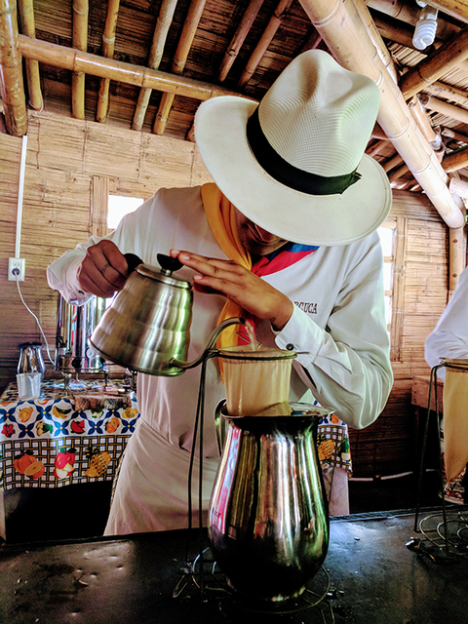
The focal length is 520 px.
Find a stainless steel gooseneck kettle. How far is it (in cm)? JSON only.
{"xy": [152, 320], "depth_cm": 67.5}
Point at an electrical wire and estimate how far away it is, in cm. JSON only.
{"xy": [35, 317], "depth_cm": 224.4}
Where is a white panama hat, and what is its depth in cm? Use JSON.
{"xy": [300, 153], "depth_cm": 75.4}
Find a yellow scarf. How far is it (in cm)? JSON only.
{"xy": [229, 247], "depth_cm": 96.2}
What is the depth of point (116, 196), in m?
2.40
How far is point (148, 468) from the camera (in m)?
1.01
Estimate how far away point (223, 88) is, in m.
2.13
